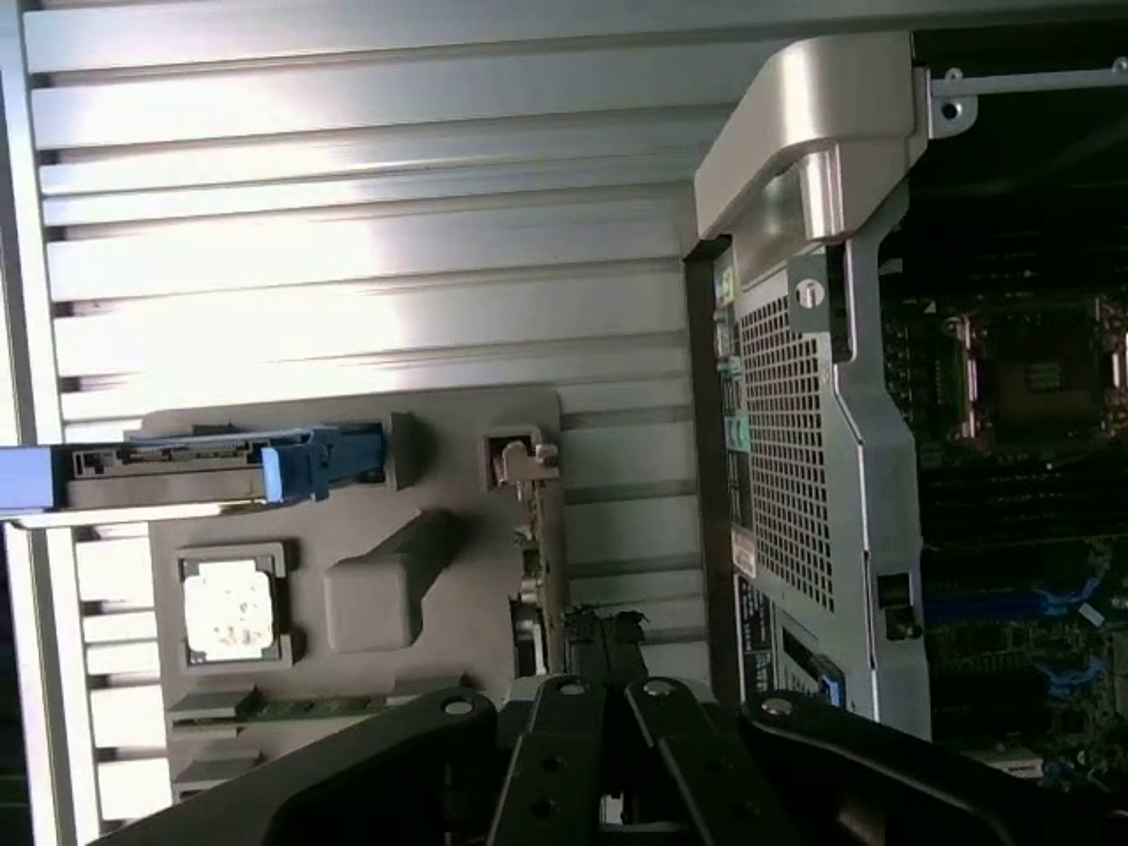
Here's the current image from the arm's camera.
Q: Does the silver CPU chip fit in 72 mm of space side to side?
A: yes
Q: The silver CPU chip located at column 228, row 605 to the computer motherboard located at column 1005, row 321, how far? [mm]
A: Approximately 419 mm.
